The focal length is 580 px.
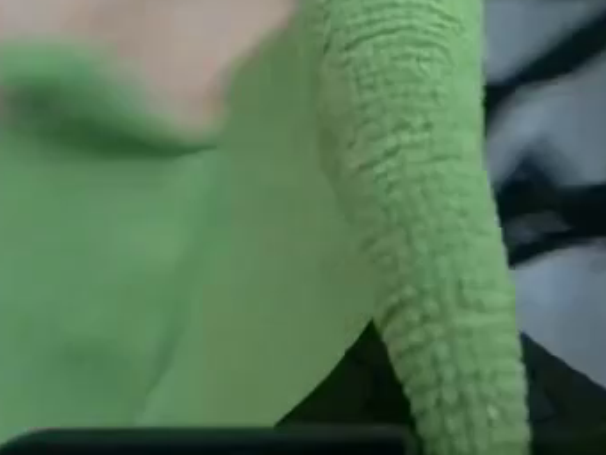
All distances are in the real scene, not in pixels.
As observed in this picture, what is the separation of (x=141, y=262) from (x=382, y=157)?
0.905 feet

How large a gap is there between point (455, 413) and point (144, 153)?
32.7cm

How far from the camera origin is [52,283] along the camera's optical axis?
30.5cm

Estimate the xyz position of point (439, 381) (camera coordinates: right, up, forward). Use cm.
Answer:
(1.7, -1.9, 6.8)

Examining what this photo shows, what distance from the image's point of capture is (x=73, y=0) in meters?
0.39

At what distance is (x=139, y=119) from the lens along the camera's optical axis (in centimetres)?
37.4

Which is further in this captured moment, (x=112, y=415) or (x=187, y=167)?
(x=187, y=167)

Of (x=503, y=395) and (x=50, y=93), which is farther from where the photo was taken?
(x=50, y=93)

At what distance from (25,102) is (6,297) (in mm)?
115

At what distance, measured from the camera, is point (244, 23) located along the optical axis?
49.7 centimetres

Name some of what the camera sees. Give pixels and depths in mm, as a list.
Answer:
- green towel [448,375]: 68 mm

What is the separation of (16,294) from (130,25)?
0.21 metres

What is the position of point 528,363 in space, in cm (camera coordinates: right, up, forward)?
(2.9, -1.7, 7.0)

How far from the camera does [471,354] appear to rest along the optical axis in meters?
0.07

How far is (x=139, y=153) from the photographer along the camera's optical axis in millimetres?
364

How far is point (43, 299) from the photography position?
11.79 inches

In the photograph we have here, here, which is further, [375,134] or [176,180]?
[176,180]

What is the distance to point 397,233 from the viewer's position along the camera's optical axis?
7.7 cm
